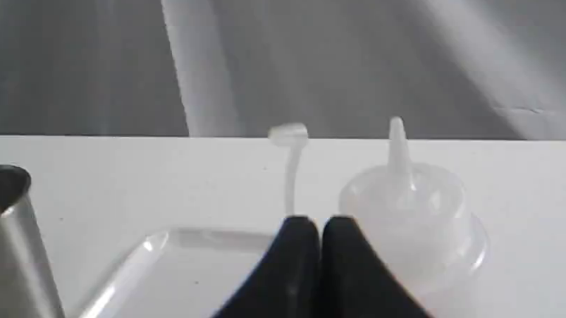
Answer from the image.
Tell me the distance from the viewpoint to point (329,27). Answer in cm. 84.5 centimetres
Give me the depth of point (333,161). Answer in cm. 62.9 centimetres
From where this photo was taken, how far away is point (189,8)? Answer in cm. 90.0 centimetres
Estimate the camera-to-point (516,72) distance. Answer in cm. 77.1 centimetres
